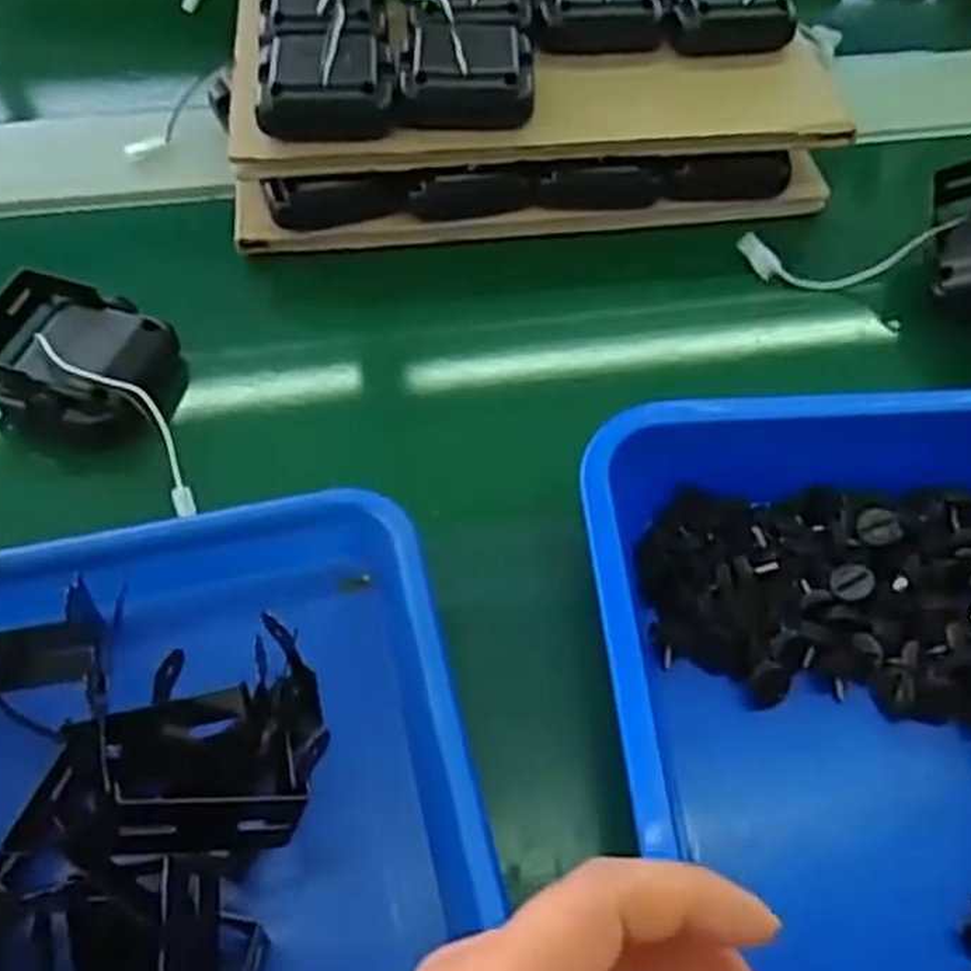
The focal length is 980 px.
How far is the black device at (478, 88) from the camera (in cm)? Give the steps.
Edge pixels: (398, 72), (534, 72)
Real size ≈ 7.2 cm
Size in the image = 534 - 398 = 136 px
Distance = focal length · real size / size in the image = 980 · 7.2 / 136 = 51.9 cm
